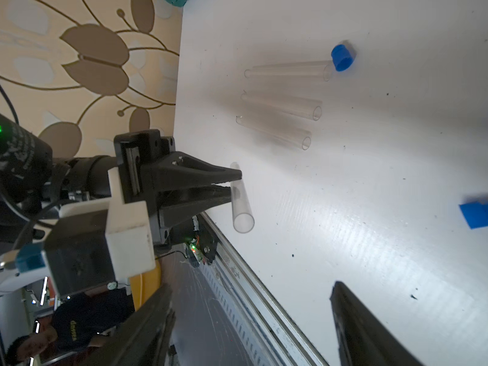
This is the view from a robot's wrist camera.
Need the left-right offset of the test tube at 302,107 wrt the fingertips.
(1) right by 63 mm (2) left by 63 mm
1
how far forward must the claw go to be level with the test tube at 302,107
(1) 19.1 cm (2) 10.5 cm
1
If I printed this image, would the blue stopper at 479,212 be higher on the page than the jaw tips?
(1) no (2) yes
2
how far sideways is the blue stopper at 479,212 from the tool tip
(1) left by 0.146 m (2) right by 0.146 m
2
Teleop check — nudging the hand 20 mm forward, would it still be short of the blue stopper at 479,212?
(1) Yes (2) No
1
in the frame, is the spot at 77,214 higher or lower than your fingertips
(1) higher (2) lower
1
